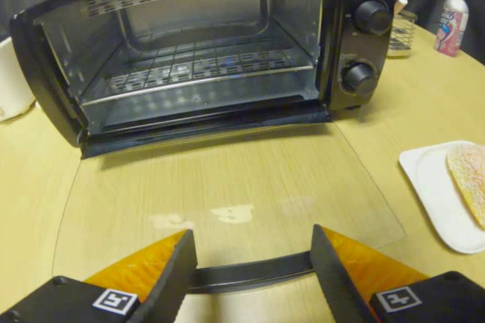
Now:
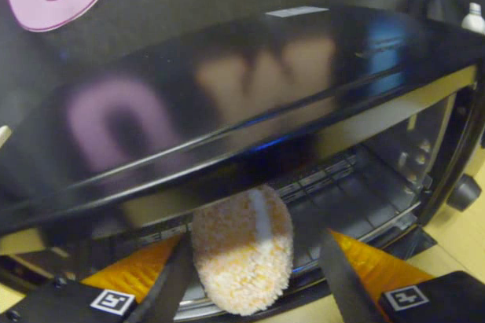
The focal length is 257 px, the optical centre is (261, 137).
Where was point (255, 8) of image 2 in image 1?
out of view
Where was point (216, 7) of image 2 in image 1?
out of view
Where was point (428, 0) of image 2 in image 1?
out of view
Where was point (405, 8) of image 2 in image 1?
out of view
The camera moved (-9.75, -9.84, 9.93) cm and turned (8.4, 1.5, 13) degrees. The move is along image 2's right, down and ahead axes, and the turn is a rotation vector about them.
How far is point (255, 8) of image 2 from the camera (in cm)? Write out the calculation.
In image 1: out of view, so can't triangulate
Estimated depth ≈ 48.1 cm
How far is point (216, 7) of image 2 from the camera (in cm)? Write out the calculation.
In image 1: out of view, so can't triangulate
Estimated depth ≈ 45.7 cm
